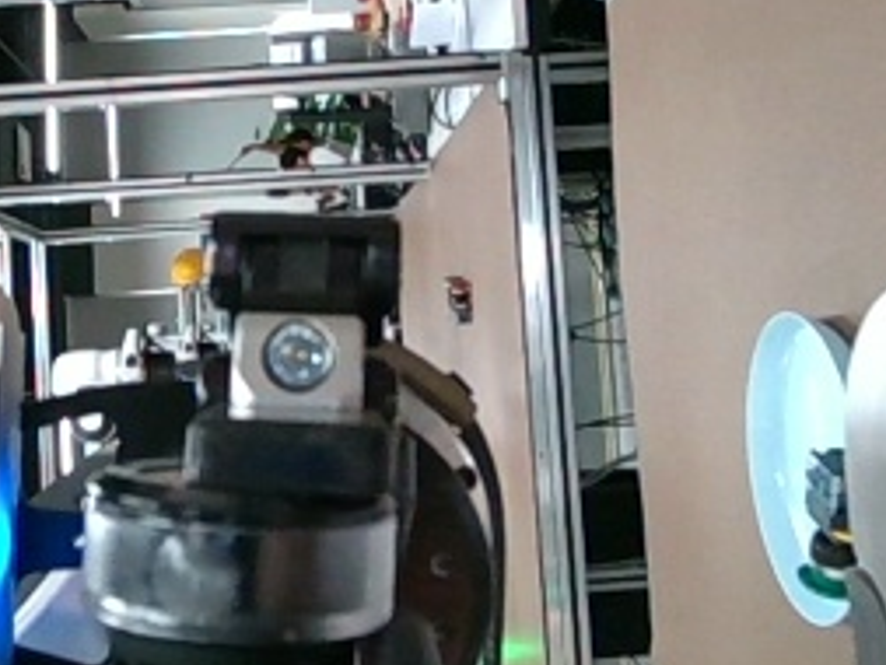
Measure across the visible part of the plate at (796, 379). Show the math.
Actual size ≈ 17.8 cm
Edges: (795, 610), (799, 316)
Apparent size = sqrt((799 - 795)^2 + (610 - 316)^2) = 294 px
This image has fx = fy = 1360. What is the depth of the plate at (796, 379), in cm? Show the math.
Distance = focal length * actual size / apparent size = 1360 * 17.8 / 294 = 82.3 cm
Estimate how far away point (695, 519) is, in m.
1.140
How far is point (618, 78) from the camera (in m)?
1.328
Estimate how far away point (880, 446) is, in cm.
36.6
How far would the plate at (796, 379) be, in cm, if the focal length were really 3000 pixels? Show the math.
Distance = focal length * actual size / apparent size = 3000 * 17.8 / 294 = 181.6 cm
